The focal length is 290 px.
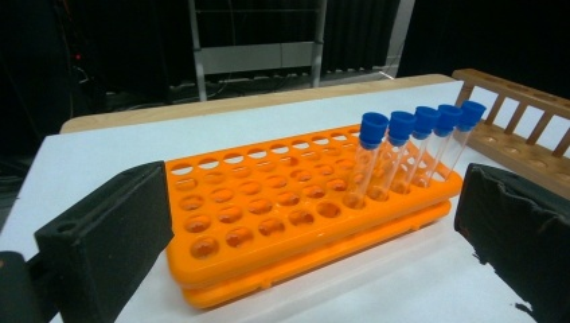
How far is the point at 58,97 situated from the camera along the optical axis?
3.894 ft

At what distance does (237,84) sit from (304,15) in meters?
0.71

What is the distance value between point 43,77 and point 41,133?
233mm

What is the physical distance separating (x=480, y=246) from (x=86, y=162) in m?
0.37

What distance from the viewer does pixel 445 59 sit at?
133.9 centimetres

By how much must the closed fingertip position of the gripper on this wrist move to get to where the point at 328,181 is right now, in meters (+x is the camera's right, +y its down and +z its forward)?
(0.026, 0.008, 0.128)

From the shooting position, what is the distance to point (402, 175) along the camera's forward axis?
0.23m

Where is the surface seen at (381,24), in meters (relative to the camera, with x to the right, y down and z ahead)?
(0.826, -1.179, 2.496)

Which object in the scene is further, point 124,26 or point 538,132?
point 124,26

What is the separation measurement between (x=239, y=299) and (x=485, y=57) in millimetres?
1374

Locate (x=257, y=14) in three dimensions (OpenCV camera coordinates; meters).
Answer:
(-0.185, -0.993, 1.952)

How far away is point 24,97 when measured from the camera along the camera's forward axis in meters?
1.12

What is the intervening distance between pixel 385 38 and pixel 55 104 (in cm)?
246.3

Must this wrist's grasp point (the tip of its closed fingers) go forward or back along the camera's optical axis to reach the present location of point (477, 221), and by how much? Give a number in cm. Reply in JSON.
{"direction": "back", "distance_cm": 3.2}

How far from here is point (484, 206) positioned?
0.258ft

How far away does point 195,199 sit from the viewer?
221 millimetres

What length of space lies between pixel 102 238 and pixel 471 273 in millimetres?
261

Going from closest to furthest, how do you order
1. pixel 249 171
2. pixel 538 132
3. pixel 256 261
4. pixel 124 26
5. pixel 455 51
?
pixel 256 261, pixel 249 171, pixel 538 132, pixel 455 51, pixel 124 26

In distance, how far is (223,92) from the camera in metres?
2.06

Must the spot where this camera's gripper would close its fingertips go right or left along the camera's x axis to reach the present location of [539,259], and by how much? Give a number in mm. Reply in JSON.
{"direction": "right", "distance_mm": 47}

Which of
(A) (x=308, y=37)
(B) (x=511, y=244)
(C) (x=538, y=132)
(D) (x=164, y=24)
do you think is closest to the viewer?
(B) (x=511, y=244)

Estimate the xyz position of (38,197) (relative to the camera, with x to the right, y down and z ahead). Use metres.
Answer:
(-0.238, 0.034, 0.279)

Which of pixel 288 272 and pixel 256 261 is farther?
pixel 288 272

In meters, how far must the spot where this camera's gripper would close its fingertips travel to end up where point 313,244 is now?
0.10

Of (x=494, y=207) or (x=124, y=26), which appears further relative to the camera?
(x=124, y=26)

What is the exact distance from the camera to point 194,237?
0.19 metres

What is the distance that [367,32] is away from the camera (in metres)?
2.49
